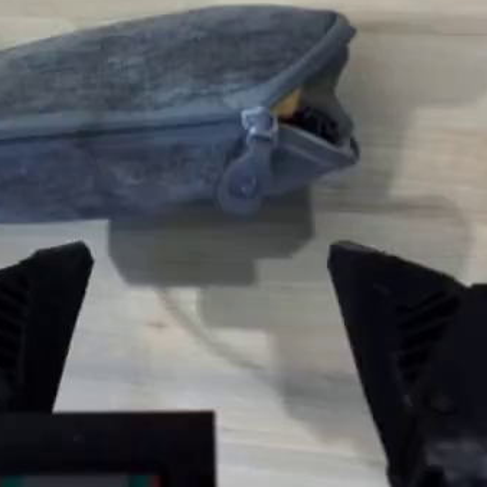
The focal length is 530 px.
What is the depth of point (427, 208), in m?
0.273
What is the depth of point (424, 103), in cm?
26.3
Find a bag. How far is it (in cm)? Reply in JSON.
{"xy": [137, 117], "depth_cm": 19.7}
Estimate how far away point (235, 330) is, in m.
0.301
